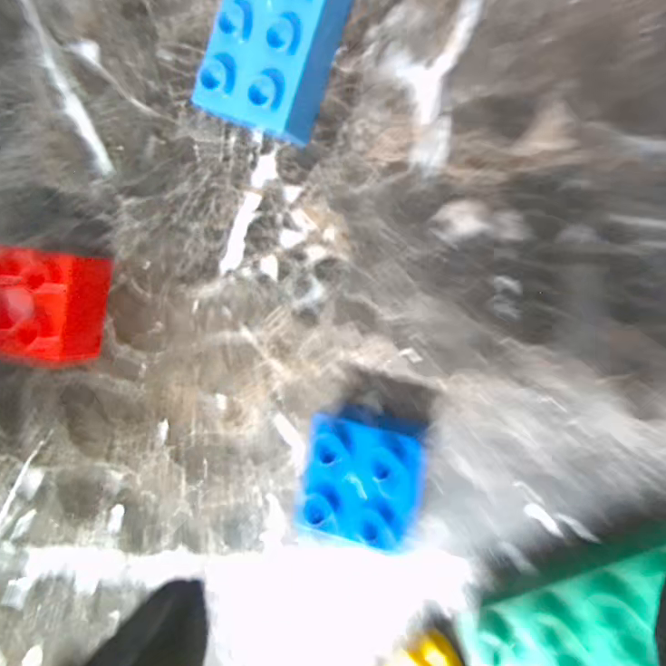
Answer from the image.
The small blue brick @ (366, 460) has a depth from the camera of 16.8cm.
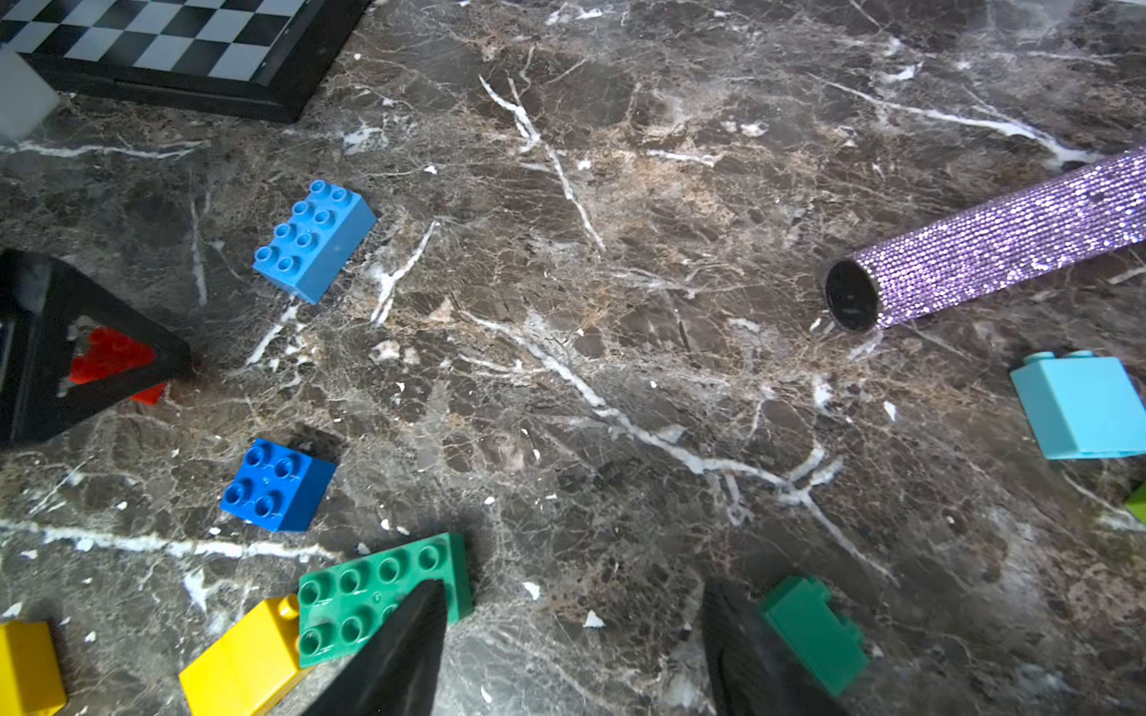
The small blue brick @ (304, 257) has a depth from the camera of 22.4cm.
